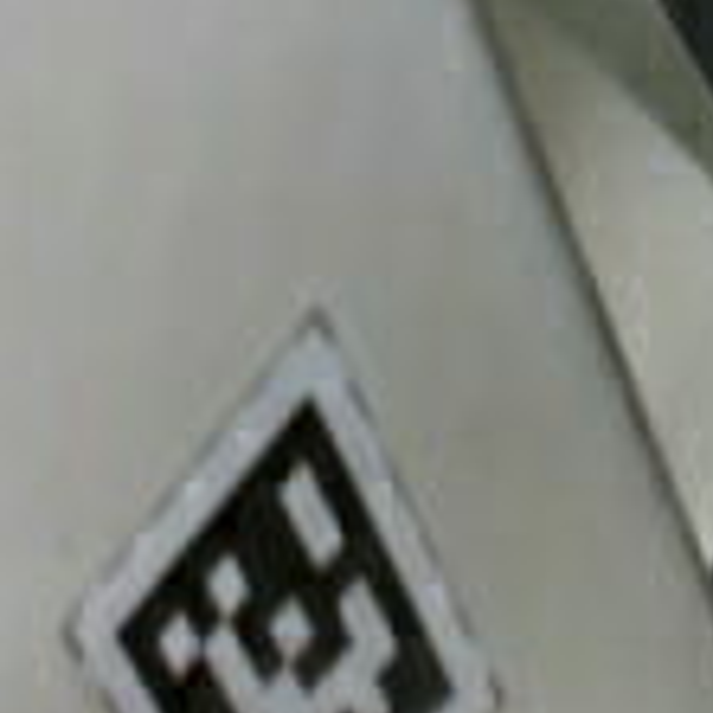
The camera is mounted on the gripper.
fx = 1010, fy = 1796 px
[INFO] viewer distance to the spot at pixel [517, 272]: 7.4 centimetres
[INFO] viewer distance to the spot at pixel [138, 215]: 7.1 centimetres
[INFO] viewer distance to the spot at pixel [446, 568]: 7.9 centimetres
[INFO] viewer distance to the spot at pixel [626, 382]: 7.8 centimetres
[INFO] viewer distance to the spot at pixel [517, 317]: 7.4 centimetres
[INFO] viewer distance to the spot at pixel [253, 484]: 7.6 centimetres
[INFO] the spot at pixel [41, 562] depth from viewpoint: 7.7 centimetres
